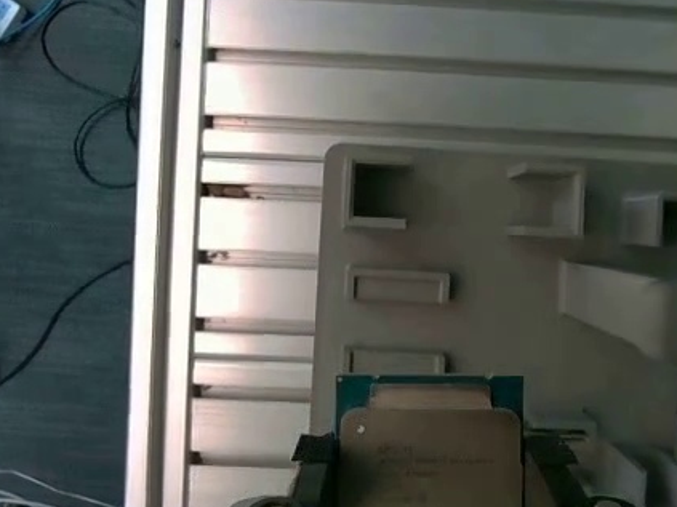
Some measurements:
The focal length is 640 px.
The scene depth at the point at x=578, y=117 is 0.36 metres.
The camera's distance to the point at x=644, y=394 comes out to 0.36 metres.
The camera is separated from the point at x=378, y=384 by 0.16 metres.
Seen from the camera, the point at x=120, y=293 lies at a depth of 1.22 metres.
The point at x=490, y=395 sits 0.15 metres from the camera.
